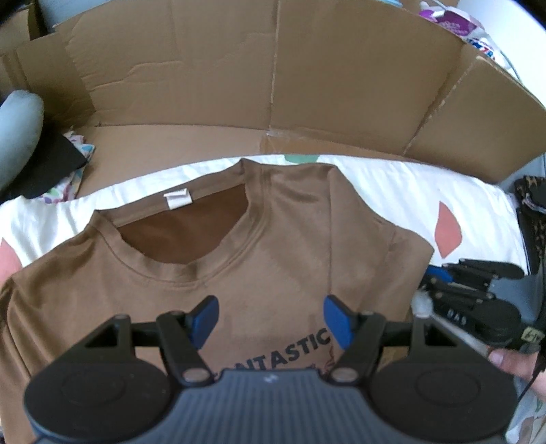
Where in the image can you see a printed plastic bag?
(454, 20)

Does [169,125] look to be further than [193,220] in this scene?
Yes

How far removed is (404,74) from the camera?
0.218 metres

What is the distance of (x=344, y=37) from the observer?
198mm

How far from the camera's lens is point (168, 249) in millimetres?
231

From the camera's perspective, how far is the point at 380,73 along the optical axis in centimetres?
22.7

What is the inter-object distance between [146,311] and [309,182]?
21.6cm

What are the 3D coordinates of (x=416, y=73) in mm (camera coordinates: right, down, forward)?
(166, -193, 211)

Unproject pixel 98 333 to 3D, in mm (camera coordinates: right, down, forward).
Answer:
(-65, 34, 72)

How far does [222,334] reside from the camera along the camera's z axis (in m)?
0.210

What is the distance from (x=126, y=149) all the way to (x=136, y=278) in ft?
0.712

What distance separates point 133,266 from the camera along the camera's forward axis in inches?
8.60

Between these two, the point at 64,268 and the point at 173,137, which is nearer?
the point at 64,268

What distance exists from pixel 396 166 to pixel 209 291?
11.24 inches

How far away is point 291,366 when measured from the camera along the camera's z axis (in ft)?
0.669

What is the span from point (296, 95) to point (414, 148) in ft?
0.635

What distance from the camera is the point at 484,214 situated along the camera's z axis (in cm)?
28.9

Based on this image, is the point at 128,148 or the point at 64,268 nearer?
the point at 64,268
